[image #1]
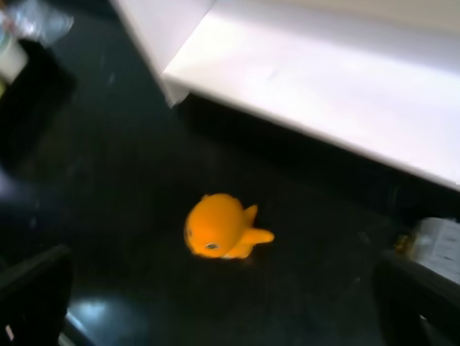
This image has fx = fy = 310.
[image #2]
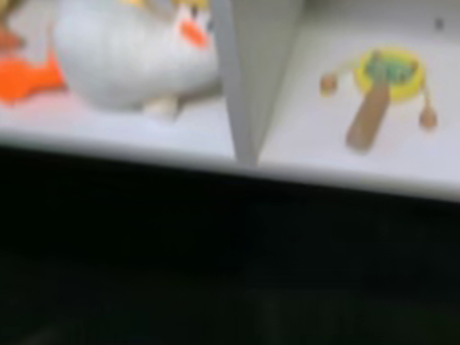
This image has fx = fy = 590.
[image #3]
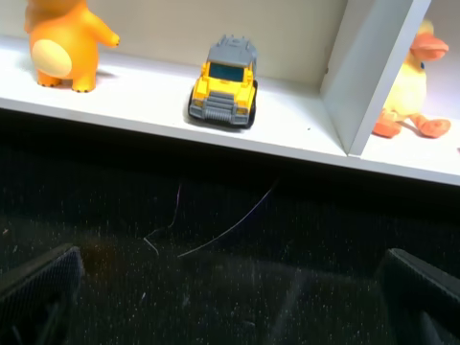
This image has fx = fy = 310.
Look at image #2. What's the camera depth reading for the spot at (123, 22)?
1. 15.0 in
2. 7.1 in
1. 15.0 in
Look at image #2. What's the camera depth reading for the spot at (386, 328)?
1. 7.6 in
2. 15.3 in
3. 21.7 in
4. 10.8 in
2. 15.3 in
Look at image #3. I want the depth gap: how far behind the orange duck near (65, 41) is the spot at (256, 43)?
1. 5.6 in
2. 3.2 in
1. 5.6 in
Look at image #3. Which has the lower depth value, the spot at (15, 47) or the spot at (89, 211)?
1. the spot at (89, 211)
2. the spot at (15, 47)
1. the spot at (89, 211)
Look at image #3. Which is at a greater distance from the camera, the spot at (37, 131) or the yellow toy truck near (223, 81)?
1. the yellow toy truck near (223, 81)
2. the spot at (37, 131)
2. the spot at (37, 131)
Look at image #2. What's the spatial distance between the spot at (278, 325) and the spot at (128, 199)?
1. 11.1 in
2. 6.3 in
2. 6.3 in
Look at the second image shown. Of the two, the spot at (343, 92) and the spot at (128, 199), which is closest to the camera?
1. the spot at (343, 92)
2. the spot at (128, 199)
1. the spot at (343, 92)
